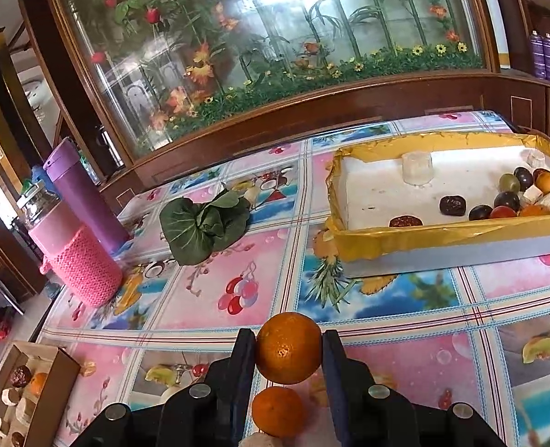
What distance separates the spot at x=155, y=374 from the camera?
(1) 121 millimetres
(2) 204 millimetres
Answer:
(2)
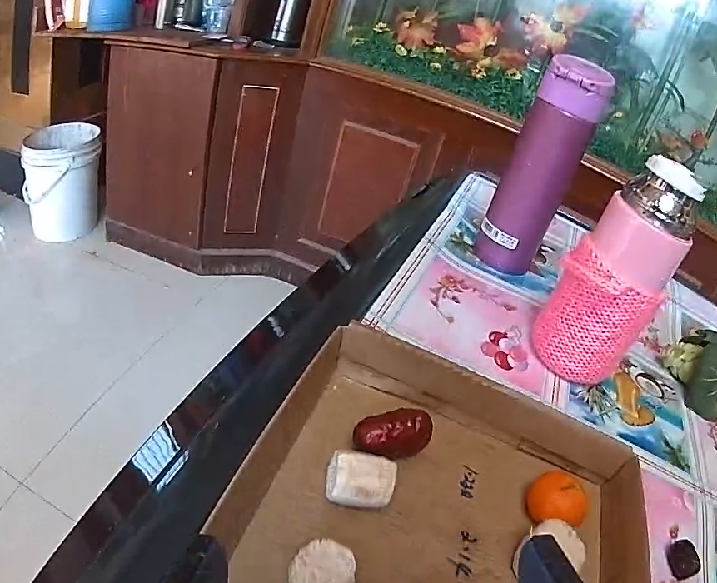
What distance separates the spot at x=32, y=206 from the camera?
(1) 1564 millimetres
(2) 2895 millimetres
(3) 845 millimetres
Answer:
(1)
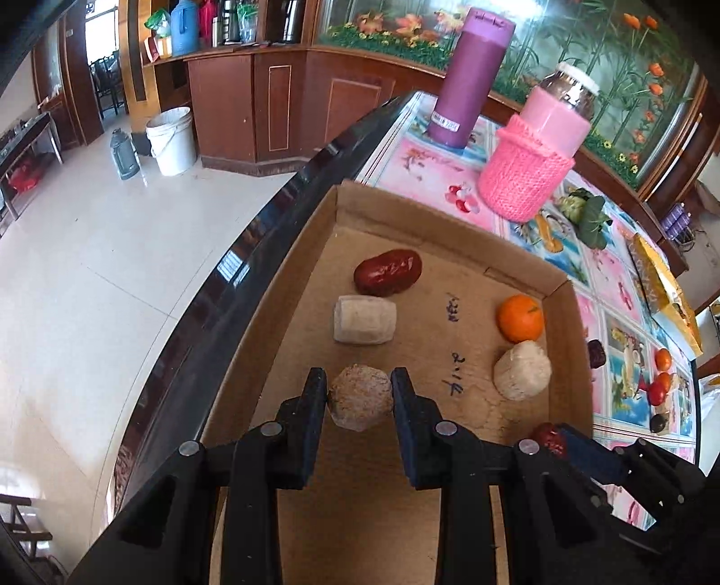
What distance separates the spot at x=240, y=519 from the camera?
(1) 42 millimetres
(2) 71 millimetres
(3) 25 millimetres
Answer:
(1)
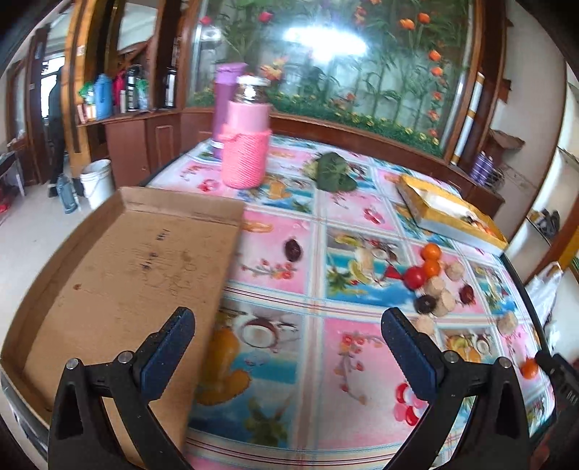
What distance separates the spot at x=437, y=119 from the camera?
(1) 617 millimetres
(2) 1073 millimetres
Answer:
(2)
